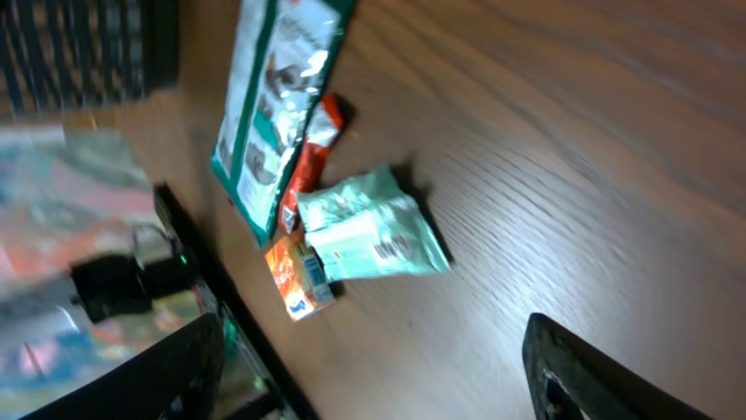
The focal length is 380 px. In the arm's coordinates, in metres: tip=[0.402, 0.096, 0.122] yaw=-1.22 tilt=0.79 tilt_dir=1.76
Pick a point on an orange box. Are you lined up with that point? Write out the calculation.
Orange box: pixel (291, 258)
Going straight down, the gripper lands at: (564, 221)
Error right in the image ~ -0.213 m
Error up in the image ~ -0.086 m
Image right, in the arm's axes = (cos(yaw), sin(yaw)) = (cos(-1.22), sin(-1.22)) = (0.344, -0.939)
Image up, in the arm's axes = (-sin(yaw), cos(yaw)) = (0.939, 0.344)
Move = error right * image right + error up * image up = -0.213 * (0.344, -0.939) + (-0.086) * (0.939, 0.344) = (-0.154, 0.170) m
New position = tip + move = (0.402, 0.096) + (-0.154, 0.170) = (0.248, 0.266) m
Length of the move = sqrt((-0.154)**2 + 0.170**2) = 0.229 m
Lined up (within 0.02 m)? 0.229 >= 0.02, so no
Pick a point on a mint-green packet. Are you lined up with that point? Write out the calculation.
Mint-green packet: pixel (371, 239)
Going straight down, the gripper lands at: (564, 221)
Error right in the image ~ -0.110 m
Error up in the image ~ -0.036 m
Image right, in the arm's axes = (cos(yaw), sin(yaw)) = (cos(-1.22), sin(-1.22)) = (0.344, -0.939)
Image up, in the arm's axes = (-sin(yaw), cos(yaw)) = (0.939, 0.344)
Move = error right * image right + error up * image up = -0.110 * (0.344, -0.939) + (-0.036) * (0.939, 0.344) = (-0.072, 0.091) m
New position = tip + move = (0.402, 0.096) + (-0.072, 0.091) = (0.330, 0.187) m
Length of the move = sqrt((-0.072)**2 + 0.091**2) = 0.116 m
Lined up (within 0.02 m)? 0.116 >= 0.02, so no
